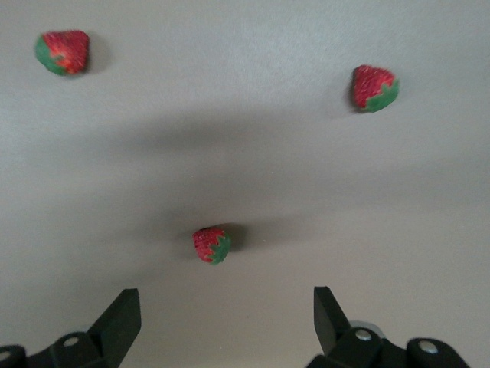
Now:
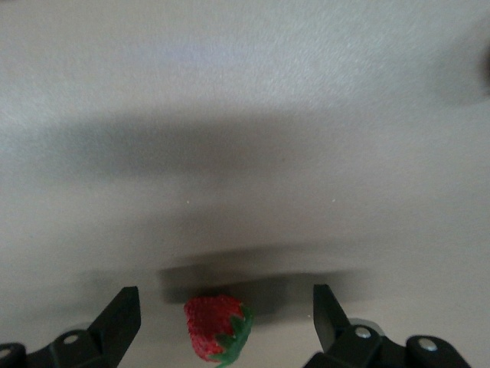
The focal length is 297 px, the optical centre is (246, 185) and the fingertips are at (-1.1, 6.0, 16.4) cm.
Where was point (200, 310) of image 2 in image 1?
[201, 235]
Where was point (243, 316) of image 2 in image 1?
[224, 236]
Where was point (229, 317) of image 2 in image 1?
[216, 237]
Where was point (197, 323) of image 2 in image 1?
[199, 240]
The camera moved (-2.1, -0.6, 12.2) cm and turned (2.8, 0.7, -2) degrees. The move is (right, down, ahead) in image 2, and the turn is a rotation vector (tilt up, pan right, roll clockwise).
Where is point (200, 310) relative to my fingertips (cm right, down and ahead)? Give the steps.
Match in image 1: (201, 235)
Lens distortion: small
Without the rotation = (201, 235) rotated by (-2.8, -0.7, 2) degrees = (195, 248)
Disparity in y = 248 - 310 = -62 px
Pixels from centre = 248 - 185 = 63 px
Depth = (focal length × move down - pixels from centre × move ahead) / disparity = (297 × (-0.6) - 63 × 12.2) / (-62) = (-178.2 - 768.6) / (-62) = -946.8 / (-62) = 15.3 cm
Right of the camera = (x - centre x) × depth / focal length = (200 - 246) × 15.3 / 297 = -2.4 cm
Down from the camera = (y - centre y) × depth / focal length = (310 - 185) × 15.3 / 297 = 6.4 cm
Offset = (right, down, depth) - fingertips = (-2.4, 6.4, 15.3) - (-1.1, 6.0, 16.4) = (-1.3, 0.4, -1.1) cm
If I closed now, would that point be between the fingertips? yes
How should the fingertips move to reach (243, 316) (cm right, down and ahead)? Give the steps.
Match in image 1: (224, 236)
Lens distortion: small
Without the rotation = (224, 236) rotated by (-2.8, -0.7, 2) degrees = (218, 250)
Disparity in y = 250 - 316 = -66 px
Pixels from centre = 250 - 185 = 65 px
Depth = (focal length × move down - pixels from centre × move ahead) / disparity = (297 × (-0.6) - 65 × 12.2) / (-66) = (-178.2 - 793) / (-66) = -971.2 / (-66) = 14.7 cm
Right of the camera = (x - centre x) × depth / focal length = (243 - 246) × 14.7 / 297 = -0.1 cm
Down from the camera = (y - centre y) × depth / focal length = (316 - 185) × 14.7 / 297 = 6.5 cm
Offset = (right, down, depth) - fingertips = (-0.1, 6.5, 14.7) - (-1.1, 6.0, 16.4) = (1.0, 0.5, -1.7) cm
If I closed now, would that point be between the fingertips? yes
